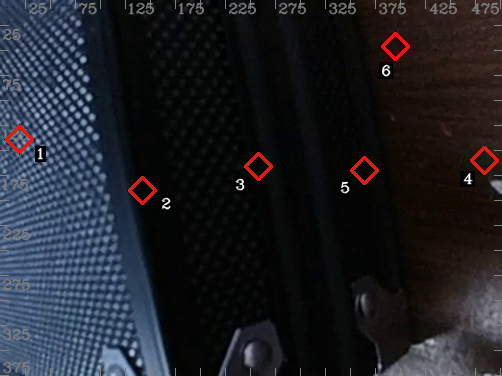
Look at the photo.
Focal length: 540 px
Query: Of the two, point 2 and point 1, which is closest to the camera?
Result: Point 2 is nearer the lens.
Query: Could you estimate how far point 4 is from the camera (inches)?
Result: Around 3.8 in.
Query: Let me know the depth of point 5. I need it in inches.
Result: 4.2 in.
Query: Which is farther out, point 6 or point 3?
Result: point 6
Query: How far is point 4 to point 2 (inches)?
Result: That's roughly 2.6 in.
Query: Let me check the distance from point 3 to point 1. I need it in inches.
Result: About 2.0 in, straight-line.
